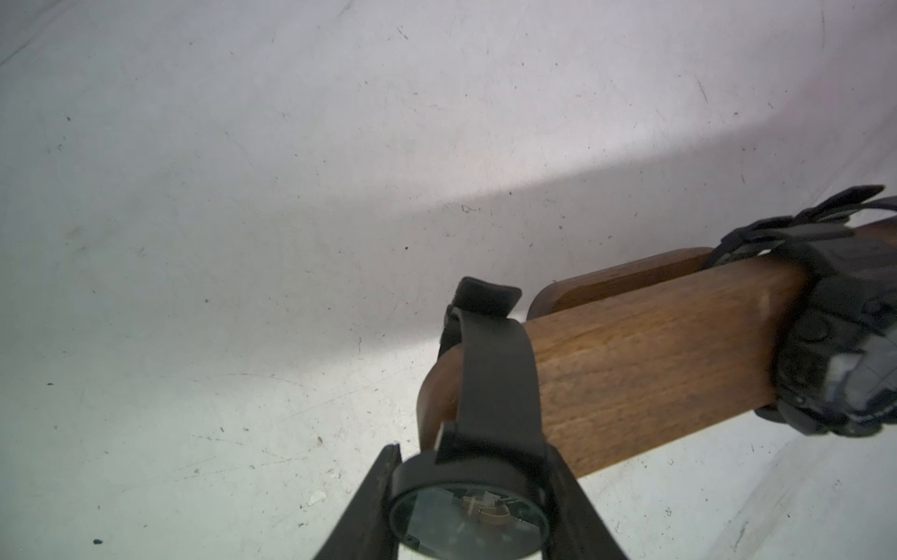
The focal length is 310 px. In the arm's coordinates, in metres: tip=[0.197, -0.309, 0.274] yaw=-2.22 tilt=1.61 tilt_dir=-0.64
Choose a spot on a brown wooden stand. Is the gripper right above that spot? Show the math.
Brown wooden stand: at (655, 337)
Going straight down, the gripper lands at: (460, 458)
Offset right in the picture ≈ 0.066 m
Offset up in the picture ≈ 0.032 m
Picture right, in the arm's axes = (cos(yaw), sin(yaw)) = (cos(-2.22), sin(-2.22)) = (-0.605, -0.797)
Picture up, in the arm's axes = (-sin(yaw), cos(yaw)) = (0.797, -0.605)
Move = offset right * picture right + offset up * picture up = 0.066 * (-0.605, -0.797) + 0.032 * (0.797, -0.605) = (-0.014, -0.072) m
Goal = tip + move = (0.197, -0.309) + (-0.014, -0.072) = (0.183, -0.381) m
Length of the move = sqrt((-0.014)^2 + (-0.072)^2) = 0.073 m
Lined up (within 0.02 m)? 0.073 >= 0.02, so no
